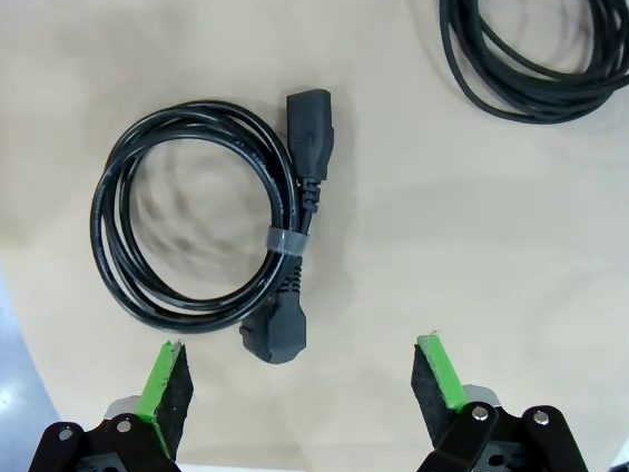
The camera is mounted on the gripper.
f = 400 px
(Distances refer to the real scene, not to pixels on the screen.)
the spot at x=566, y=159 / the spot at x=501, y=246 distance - 7.0 cm.
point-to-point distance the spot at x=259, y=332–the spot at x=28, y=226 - 19.0 cm.
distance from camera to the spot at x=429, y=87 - 20.5 cm.
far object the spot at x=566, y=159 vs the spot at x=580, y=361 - The spot at x=580, y=361.
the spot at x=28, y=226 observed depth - 24.2 cm.
